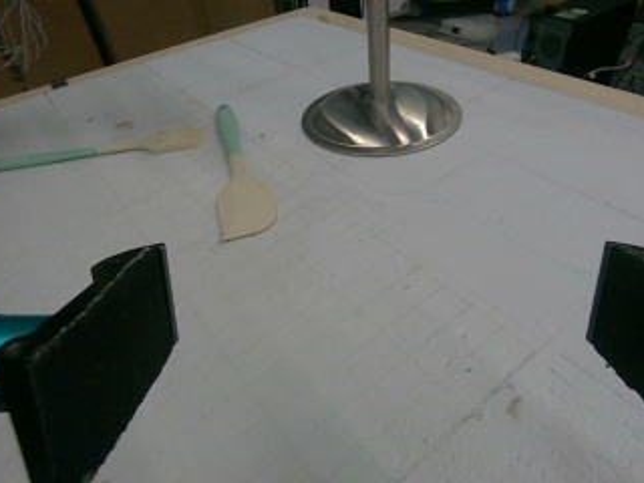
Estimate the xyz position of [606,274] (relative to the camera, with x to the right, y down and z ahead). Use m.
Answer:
(0.055, 0.006, 0.083)

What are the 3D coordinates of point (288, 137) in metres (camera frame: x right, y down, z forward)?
(-0.030, -0.093, 0.395)

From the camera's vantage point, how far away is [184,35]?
1.705 m

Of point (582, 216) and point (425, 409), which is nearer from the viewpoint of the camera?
point (425, 409)

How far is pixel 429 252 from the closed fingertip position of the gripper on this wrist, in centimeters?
16.4

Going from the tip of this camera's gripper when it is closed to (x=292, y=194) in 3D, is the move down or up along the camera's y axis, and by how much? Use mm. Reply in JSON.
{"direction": "up", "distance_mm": 42}

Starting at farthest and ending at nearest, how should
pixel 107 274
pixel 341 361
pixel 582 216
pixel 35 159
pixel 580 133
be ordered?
pixel 35 159
pixel 580 133
pixel 582 216
pixel 341 361
pixel 107 274

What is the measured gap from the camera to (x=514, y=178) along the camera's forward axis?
313 mm

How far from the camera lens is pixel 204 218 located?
1.044 feet

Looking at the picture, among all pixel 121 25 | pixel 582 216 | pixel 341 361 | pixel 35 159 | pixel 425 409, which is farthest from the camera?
pixel 121 25

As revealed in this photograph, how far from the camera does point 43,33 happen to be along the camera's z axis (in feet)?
5.129

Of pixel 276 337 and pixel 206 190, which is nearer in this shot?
pixel 276 337

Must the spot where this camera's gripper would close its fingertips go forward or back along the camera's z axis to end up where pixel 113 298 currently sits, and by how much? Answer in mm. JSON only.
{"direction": "back", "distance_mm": 39}

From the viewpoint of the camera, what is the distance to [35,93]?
548 mm

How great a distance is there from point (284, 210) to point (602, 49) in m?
1.623

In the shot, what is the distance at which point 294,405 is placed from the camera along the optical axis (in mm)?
203

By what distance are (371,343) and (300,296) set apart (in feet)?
0.168

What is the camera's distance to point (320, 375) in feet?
0.698

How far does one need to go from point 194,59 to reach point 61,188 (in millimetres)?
288

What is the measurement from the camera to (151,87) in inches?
20.51

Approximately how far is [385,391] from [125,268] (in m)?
0.155

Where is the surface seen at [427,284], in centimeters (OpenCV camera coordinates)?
(6.0, 2.5, 24.8)

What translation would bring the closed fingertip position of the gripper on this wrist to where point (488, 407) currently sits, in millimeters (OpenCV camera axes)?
(62, 67, 79)

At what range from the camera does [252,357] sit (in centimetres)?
22.5

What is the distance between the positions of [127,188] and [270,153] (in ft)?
0.393

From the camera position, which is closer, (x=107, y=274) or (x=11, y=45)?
(x=107, y=274)
